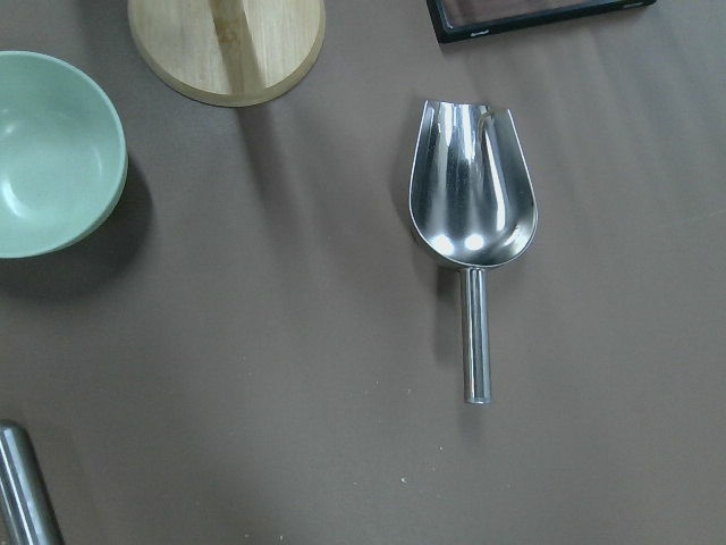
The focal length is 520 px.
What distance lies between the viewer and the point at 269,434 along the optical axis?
1.263 ft

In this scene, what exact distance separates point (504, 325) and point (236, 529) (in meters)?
0.25

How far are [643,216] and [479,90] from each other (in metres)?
0.18

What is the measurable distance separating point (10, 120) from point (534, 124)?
39.8cm

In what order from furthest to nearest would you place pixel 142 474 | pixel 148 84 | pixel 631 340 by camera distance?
pixel 631 340 > pixel 148 84 > pixel 142 474

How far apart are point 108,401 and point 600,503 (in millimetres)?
382

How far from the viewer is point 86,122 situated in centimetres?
36.4

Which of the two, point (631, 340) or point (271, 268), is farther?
point (631, 340)

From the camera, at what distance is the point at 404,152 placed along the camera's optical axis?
0.42 meters

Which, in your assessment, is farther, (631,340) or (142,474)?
(631,340)

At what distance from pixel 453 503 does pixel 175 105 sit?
14.58 inches

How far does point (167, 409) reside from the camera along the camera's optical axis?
0.38 m

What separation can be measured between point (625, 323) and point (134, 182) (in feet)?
1.32

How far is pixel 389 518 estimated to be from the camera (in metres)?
0.39

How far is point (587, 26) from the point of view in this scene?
458 mm

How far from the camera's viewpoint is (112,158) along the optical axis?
1.165ft

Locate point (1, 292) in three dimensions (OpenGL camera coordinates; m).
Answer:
(-0.257, -0.015, -0.371)

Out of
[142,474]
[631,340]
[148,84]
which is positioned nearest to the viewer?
[142,474]

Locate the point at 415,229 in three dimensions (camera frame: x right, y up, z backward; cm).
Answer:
(3.7, 2.9, -37.3)

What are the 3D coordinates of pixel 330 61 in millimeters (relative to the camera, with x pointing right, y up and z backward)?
(-27, 168, -423)

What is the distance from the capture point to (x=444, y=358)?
1.340ft

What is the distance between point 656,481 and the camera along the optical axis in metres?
0.42

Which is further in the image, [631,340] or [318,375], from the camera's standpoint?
[631,340]
